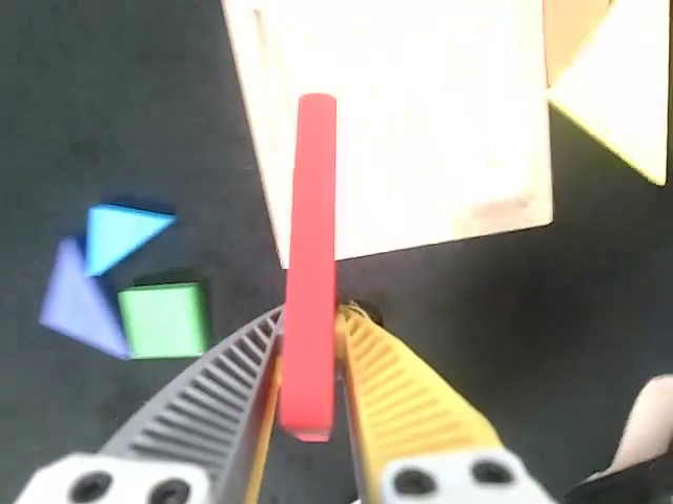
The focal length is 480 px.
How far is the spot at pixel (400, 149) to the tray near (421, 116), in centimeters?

1.6 cm

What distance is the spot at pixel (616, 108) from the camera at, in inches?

7.6 in

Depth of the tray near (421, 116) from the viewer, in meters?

0.196 m

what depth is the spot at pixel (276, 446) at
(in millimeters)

260 mm

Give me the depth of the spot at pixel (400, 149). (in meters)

0.201 m

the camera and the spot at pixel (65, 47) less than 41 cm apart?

yes

